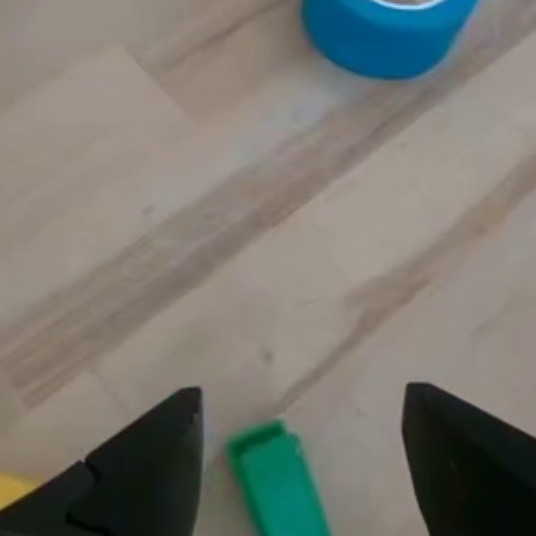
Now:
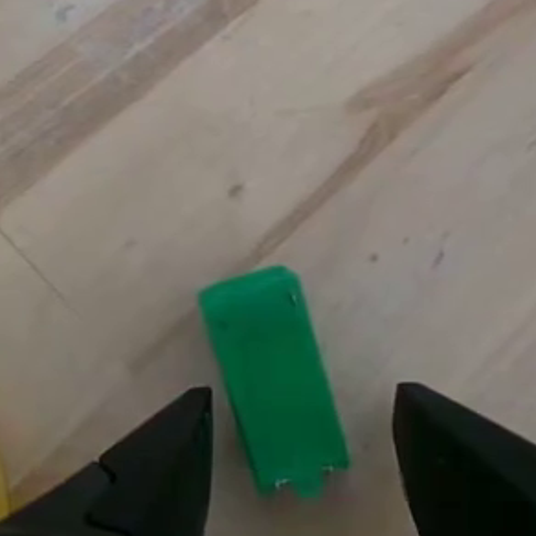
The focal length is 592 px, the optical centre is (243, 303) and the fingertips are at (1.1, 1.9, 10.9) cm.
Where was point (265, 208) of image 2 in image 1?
[287, 372]
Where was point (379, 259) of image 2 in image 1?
[364, 414]
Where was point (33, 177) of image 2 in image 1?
[123, 334]
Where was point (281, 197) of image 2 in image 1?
[299, 364]
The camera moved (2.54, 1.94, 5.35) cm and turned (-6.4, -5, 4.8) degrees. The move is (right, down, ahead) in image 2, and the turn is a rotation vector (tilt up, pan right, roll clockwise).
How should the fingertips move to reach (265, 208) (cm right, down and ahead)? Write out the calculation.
Same point in image 1: (287, 372)
Lens distortion: small
With the camera's turn undone = (287, 372) rotated by (6.4, 5, -4.8) degrees = (342, 300)
Shift in y = 300 - 208 = 92 px
Pixels from centre = 300 - 303 = -3 px
Depth = (focal length * move down - pixels from centre * move ahead) / shift = (592 * 1.94 - (-3) * 5.35) / 92 = (1148.48 - (-16.05)) / 92 = 1164.53 / 92 = 12.7 cm
Right of the camera = (x - centre x) * depth / focal length = (265 - 243) * 12.7 / 592 = 0.5 cm
Down from the camera = (y - centre y) * depth / focal length = (208 - 303) * 12.7 / 592 = -2.0 cm
Offset = (right, down, depth) - fingertips = (0.5, -2.0, 12.7) - (1.1, 1.9, 10.9) = (-0.6, -3.9, 1.8) cm
Would closing now pinch that exact spot? no
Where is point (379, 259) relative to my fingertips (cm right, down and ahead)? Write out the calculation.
Same point in image 1: (364, 414)
Lens distortion: small
With the camera's turn undone = (364, 414) rotated by (6.4, 5, -4.8) degrees = (423, 336)
Shift in y = 336 - 259 = 77 px
Pixels from centre = 336 - 303 = 33 px
Depth = (focal length * move down - pixels from centre * move ahead) / shift = (592 * 1.94 - 33 * 5.35) / 77 = (1148.48 - 176.55) / 77 = 971.93 / 77 = 12.6 cm
Right of the camera = (x - centre x) * depth / focal length = (379 - 243) * 12.6 / 592 = 2.9 cm
Down from the camera = (y - centre y) * depth / focal length = (259 - 303) * 12.6 / 592 = -0.9 cm
Offset = (right, down, depth) - fingertips = (2.9, -0.9, 12.6) - (1.1, 1.9, 10.9) = (1.8, -2.8, 1.7) cm
Would closing now pinch that exact spot? no
